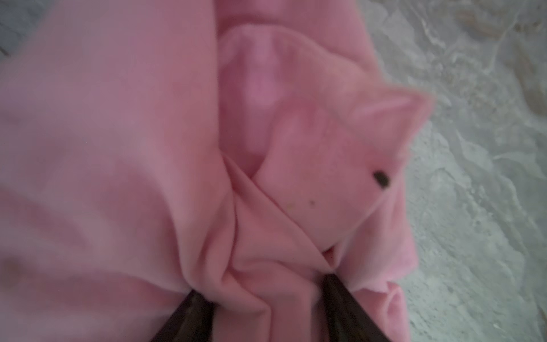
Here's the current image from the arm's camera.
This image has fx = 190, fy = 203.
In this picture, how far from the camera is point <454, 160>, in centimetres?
13 cm

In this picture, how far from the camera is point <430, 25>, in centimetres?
13 cm

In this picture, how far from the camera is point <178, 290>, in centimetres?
8 cm

